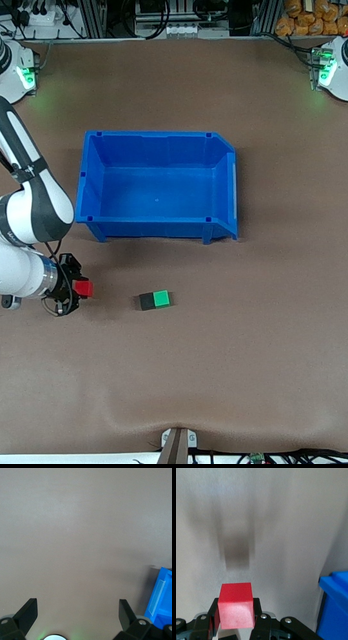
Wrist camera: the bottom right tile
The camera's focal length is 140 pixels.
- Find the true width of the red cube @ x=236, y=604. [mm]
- 35 mm
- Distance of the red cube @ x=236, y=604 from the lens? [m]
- 0.134 m
